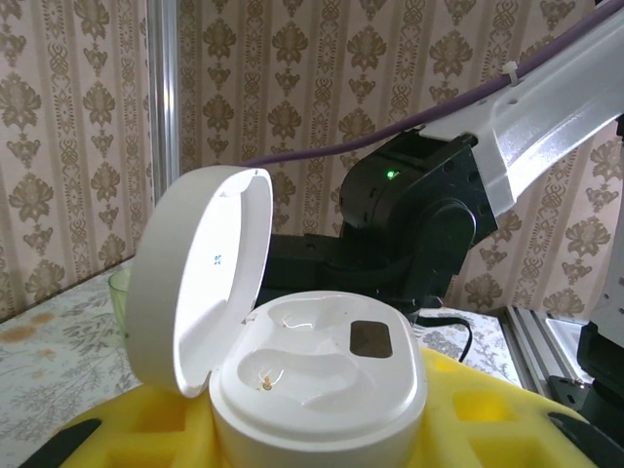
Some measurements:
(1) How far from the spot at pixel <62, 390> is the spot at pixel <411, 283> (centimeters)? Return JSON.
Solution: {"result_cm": 43.1}
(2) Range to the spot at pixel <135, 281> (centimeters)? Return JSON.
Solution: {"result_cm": 7.0}
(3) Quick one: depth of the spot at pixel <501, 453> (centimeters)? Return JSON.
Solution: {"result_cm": 6.2}
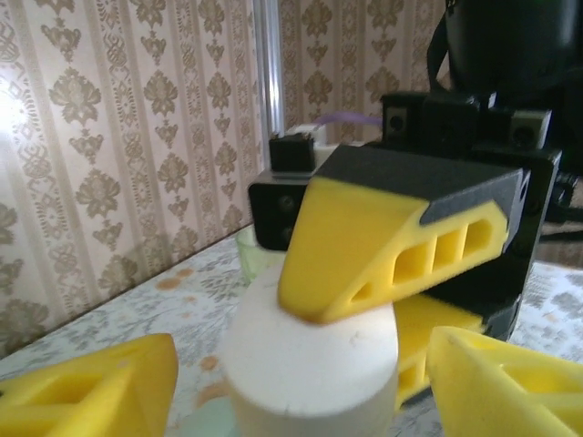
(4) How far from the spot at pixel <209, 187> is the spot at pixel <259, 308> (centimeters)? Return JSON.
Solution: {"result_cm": 65.2}
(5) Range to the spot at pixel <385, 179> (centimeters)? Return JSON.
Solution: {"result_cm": 8.9}
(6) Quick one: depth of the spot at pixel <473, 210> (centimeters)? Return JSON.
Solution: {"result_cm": 8.8}
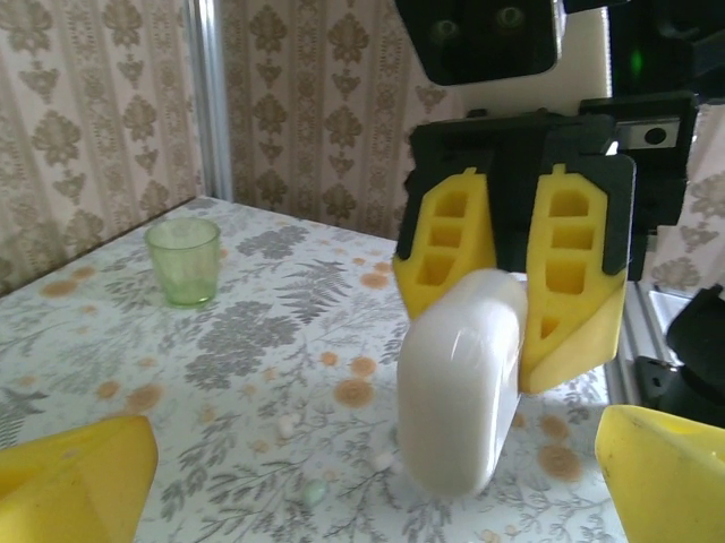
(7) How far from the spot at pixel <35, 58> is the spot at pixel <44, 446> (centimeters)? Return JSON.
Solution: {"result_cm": 63.4}
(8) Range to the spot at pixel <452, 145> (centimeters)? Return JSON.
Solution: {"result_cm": 16.2}
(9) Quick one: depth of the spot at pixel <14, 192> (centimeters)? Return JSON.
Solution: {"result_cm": 53.6}
